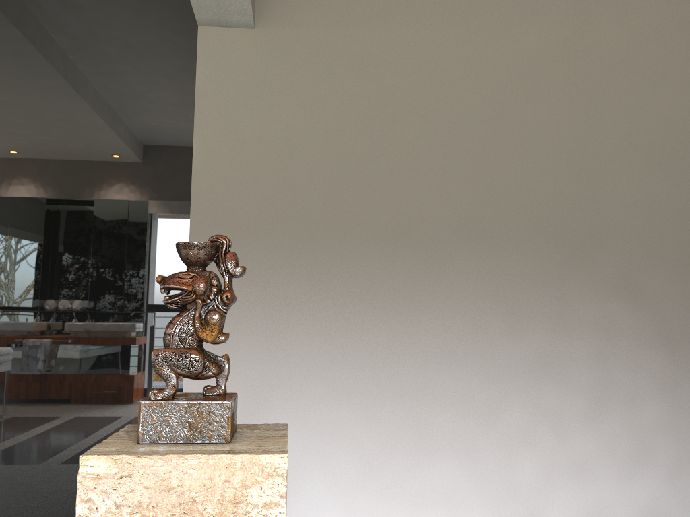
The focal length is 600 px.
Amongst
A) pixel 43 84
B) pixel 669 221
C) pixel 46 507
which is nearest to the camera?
pixel 46 507

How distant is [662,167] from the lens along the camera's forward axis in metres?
3.00

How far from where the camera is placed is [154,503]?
0.94 metres

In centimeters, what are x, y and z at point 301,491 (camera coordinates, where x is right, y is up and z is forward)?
(-19, -107, 267)

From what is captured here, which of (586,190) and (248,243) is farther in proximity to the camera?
(586,190)

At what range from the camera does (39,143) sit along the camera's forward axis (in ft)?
8.99

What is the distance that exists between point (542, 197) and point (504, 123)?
0.41 m

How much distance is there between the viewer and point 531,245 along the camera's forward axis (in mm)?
2894

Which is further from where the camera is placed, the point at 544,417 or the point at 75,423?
the point at 544,417

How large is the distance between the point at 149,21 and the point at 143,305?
135cm

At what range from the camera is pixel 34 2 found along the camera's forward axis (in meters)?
2.81

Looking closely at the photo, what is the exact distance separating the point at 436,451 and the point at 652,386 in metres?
1.10

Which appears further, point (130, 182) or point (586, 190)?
point (586, 190)

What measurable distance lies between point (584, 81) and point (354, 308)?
1637 millimetres

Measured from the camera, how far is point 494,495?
2.74m

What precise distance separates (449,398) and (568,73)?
1723 mm

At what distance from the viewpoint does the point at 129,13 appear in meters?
2.84

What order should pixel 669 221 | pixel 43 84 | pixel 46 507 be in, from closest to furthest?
pixel 46 507 < pixel 43 84 < pixel 669 221

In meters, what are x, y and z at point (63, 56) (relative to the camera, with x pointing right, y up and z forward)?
(-1.32, 0.92, 2.79)

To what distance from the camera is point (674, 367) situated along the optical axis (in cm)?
289

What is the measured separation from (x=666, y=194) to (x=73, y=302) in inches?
114

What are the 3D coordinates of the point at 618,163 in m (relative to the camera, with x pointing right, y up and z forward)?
(1.36, 0.44, 2.98)

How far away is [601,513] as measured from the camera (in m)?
2.78
